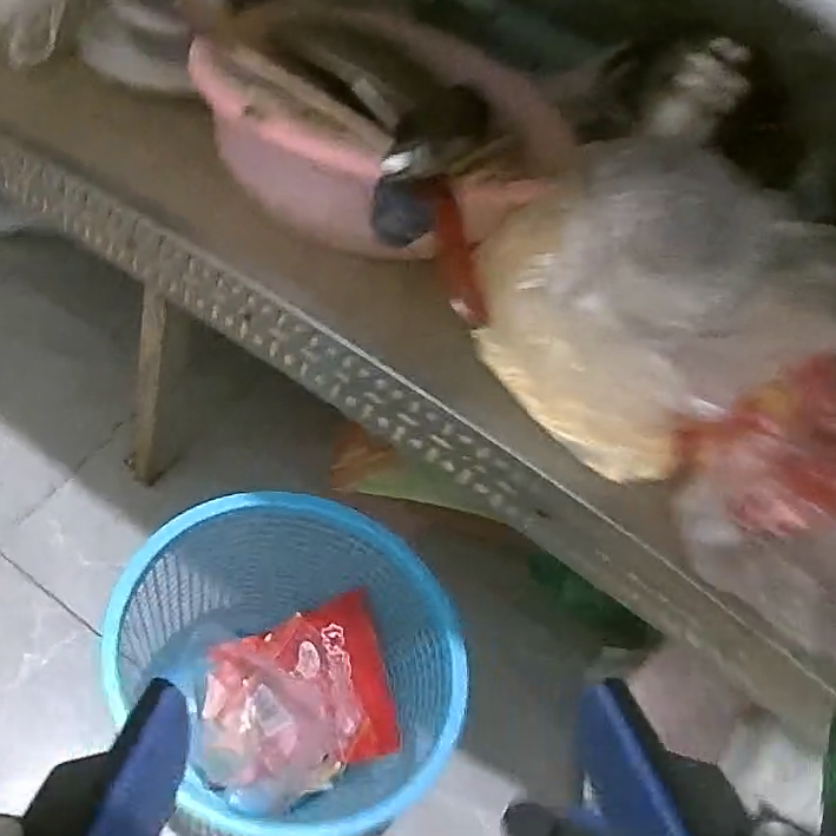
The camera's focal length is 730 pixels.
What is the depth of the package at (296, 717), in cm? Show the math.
Real span ≈ 13.5 cm
Edges: (263, 633), (324, 786)
Apparent span = sqrt((324 - 263)^2 + (786 - 633)^2) = 165 px
Distance from the camera = focal length * real span / apparent span = 730 * 13.5 / 165 = 59.7 cm
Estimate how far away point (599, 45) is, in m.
0.516
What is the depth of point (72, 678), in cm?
61.2
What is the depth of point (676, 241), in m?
0.356
